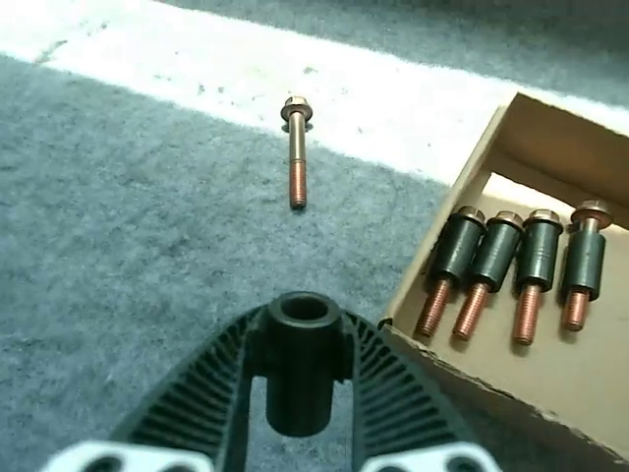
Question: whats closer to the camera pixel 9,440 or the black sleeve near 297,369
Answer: The black sleeve near 297,369.

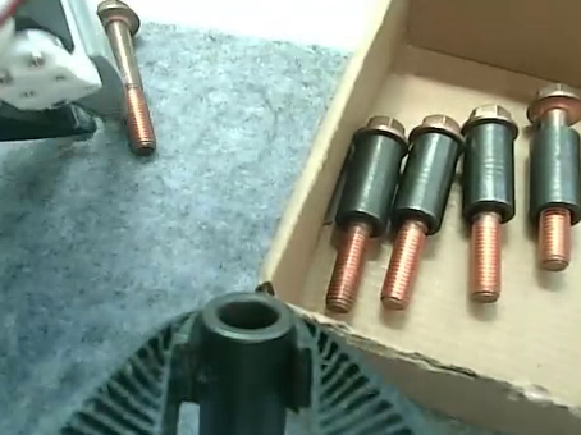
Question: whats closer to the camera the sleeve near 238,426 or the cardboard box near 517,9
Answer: The sleeve.

